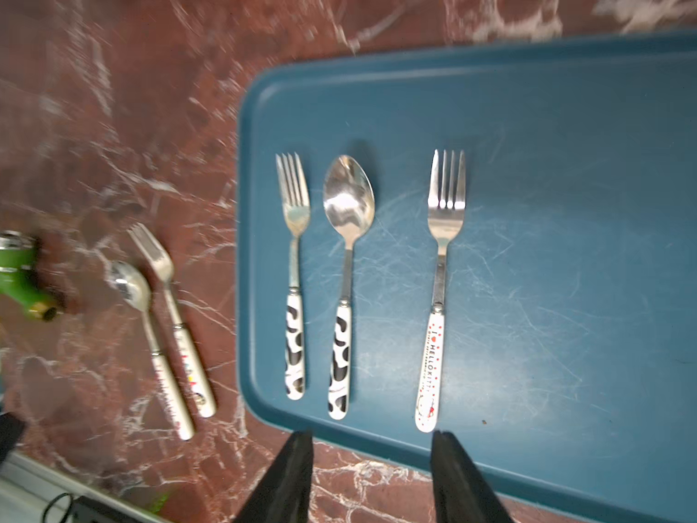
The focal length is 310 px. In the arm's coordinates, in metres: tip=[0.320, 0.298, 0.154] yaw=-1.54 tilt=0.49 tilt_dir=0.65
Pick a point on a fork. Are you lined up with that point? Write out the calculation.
Fork: at (443, 267)
Going straight down, the gripper lands at: (424, 337)
Offset right in the picture ≈ 0.011 m
Offset up in the picture ≈ 0.046 m
Picture right, in the arm's axes = (cos(yaw), sin(yaw)) = (cos(-1.54), sin(-1.54)) = (0.031, -1.000)
Picture up, in the arm's axes = (-sin(yaw), cos(yaw)) = (1.000, 0.031)
Move = offset right · picture right + offset up · picture up = 0.011 · (0.031, -1.000) + 0.046 · (1.000, 0.031) = (0.046, -0.010) m
New position = tip + move = (0.320, 0.298) + (0.046, -0.010) = (0.366, 0.288) m
Distance to move = √(0.046² + (-0.010)²) = 0.047 m
Lined up (within 0.02 m)? 0.047 ≥ 0.02, so no
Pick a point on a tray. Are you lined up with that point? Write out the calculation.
Tray: at (603, 238)
Going straight down, the gripper lands at: (424, 337)
Offset right in the picture ≈ 0.104 m
Offset up in the picture ≈ 0.064 m
Picture right, in the arm's axes = (cos(yaw), sin(yaw)) = (cos(-1.54), sin(-1.54)) = (0.031, -1.000)
Picture up, in the arm's axes = (-sin(yaw), cos(yaw)) = (1.000, 0.031)
Move = offset right · picture right + offset up · picture up = 0.104 · (0.031, -1.000) + 0.064 · (1.000, 0.031) = (0.067, -0.102) m
New position = tip + move = (0.320, 0.298) + (0.067, -0.102) = (0.387, 0.196) m
Distance to move = √(0.067² + (-0.102)²) = 0.122 m
Lined up (within 0.02 m)? 0.122 ≥ 0.02, so no
